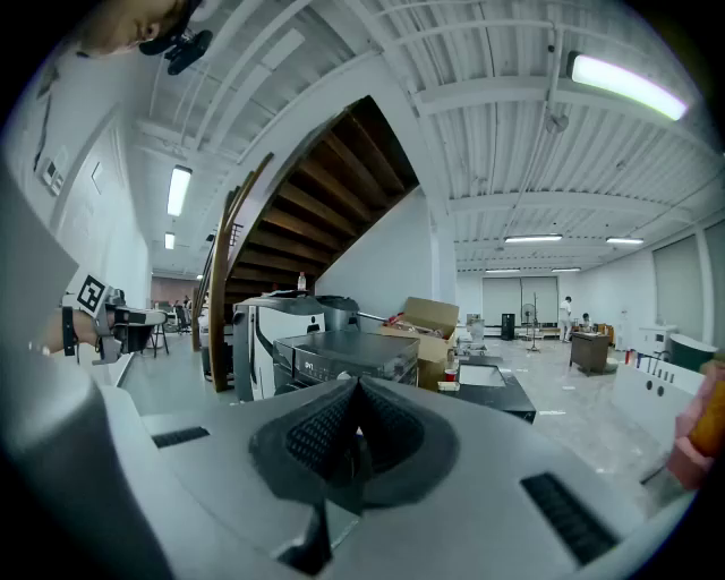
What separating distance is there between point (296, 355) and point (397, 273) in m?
1.563

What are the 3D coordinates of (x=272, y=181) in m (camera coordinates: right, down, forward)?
(-0.748, -0.898, 1.171)

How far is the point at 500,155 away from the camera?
1.207 m

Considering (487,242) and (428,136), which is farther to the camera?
(487,242)

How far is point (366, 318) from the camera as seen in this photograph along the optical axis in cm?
204.6

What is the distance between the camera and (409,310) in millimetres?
1812

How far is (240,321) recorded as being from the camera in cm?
111.2

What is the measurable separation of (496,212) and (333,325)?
3.052 meters

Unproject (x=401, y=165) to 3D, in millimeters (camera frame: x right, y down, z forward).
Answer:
(411, -1352, 1589)

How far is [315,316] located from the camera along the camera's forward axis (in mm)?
1252

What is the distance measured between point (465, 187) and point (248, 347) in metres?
2.885

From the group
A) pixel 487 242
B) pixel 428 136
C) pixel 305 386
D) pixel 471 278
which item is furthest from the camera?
pixel 471 278

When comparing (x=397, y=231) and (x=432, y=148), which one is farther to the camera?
(x=397, y=231)

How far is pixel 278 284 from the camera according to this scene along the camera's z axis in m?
2.088

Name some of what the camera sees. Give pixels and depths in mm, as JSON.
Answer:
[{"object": "washing machine", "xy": [340, 351], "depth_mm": 663}]

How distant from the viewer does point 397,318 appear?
135.9 cm

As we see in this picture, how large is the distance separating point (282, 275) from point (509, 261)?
5.506 meters

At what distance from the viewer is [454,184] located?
183.1 centimetres
